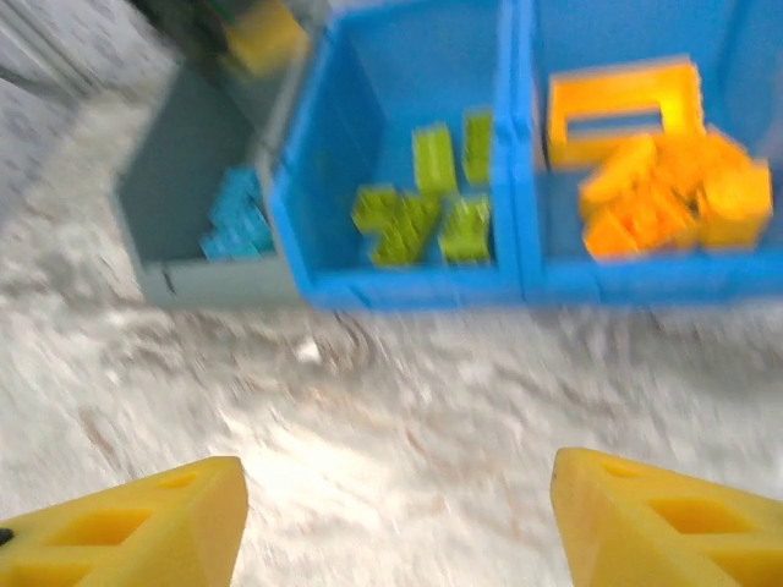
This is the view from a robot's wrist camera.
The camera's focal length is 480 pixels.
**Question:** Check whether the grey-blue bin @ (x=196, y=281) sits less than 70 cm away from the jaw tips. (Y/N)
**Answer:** Y

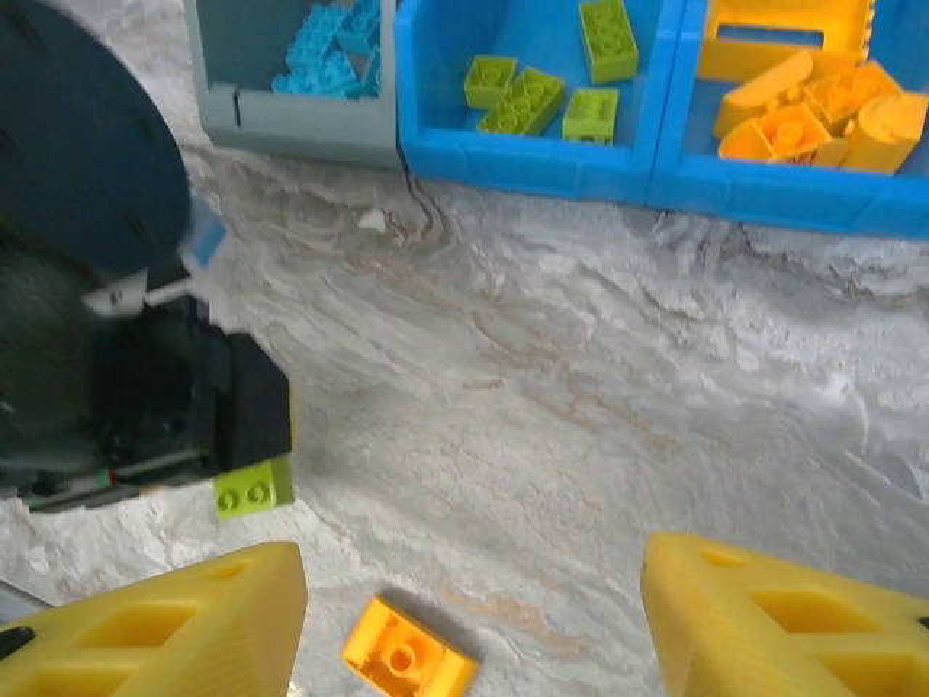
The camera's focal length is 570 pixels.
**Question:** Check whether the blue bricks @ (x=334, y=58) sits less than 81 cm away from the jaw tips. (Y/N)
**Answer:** Y

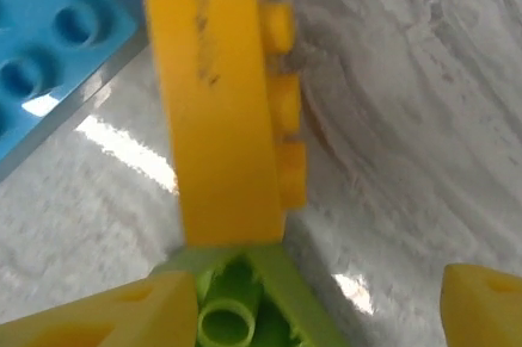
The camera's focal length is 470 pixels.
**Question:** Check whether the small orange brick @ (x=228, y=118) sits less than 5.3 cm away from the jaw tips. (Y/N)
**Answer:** Y

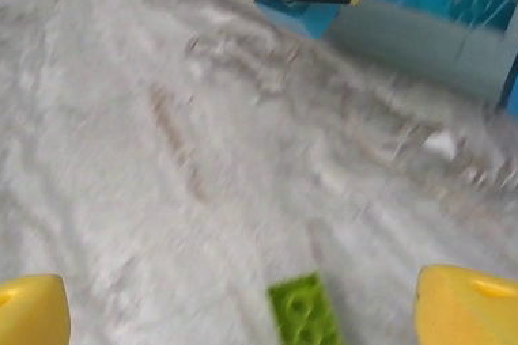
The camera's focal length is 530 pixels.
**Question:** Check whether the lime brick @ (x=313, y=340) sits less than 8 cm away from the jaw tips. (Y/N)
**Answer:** N

